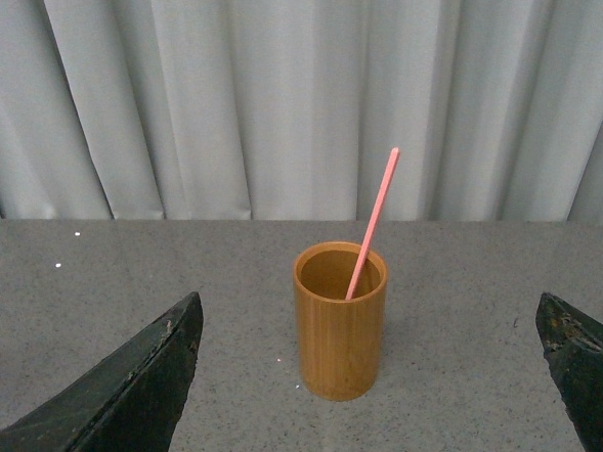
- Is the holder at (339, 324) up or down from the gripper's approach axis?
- down
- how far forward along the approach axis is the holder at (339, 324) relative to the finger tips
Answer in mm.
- 166 mm
